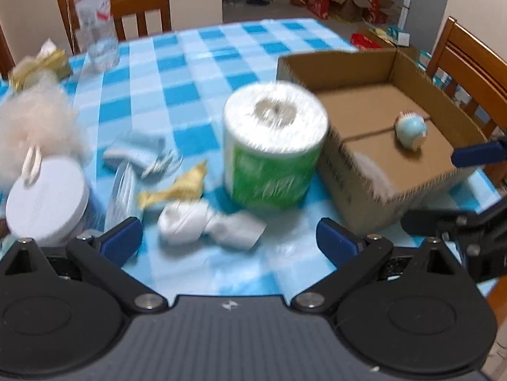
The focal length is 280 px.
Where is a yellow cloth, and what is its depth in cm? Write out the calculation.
Pixel: (177, 188)
Edge pixels: (141, 210), (204, 178)
Span in the image = √((204 − 141)² + (210 − 178)²) = 71 px
Physical span ≈ 7.5 cm
Distance from the camera = focal length × physical span / span in the image = 280 × 7.5 / 71 = 29.6 cm
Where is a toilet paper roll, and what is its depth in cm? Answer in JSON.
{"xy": [273, 143], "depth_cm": 22.4}
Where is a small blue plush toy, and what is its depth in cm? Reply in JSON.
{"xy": [411, 129], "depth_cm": 30.9}
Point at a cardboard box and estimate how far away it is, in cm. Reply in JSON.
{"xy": [417, 81], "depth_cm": 38.6}
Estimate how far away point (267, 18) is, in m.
2.726
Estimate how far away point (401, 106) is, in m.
0.399
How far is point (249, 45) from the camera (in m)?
0.563
